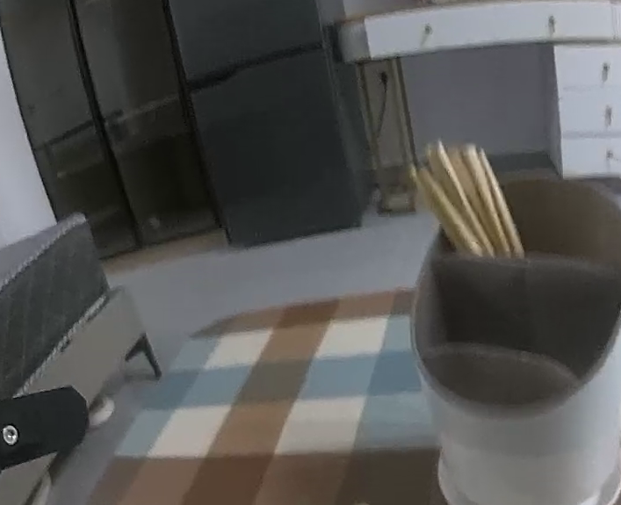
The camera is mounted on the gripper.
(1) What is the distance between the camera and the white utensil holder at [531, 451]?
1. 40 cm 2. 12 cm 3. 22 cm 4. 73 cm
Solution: 3
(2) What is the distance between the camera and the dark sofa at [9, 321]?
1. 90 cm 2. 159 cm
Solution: 1
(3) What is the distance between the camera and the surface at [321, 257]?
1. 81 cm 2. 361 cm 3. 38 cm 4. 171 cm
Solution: 4
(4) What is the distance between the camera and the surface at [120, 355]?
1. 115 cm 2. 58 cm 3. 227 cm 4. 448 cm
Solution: 1
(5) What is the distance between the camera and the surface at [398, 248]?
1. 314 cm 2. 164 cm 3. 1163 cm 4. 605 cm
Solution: 2
